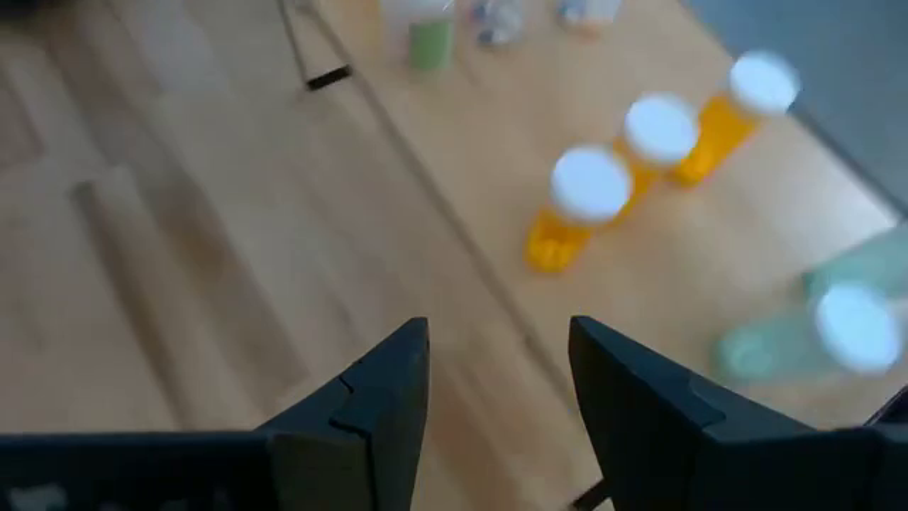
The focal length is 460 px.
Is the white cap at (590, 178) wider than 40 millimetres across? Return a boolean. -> false
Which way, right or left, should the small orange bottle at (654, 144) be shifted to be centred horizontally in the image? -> left
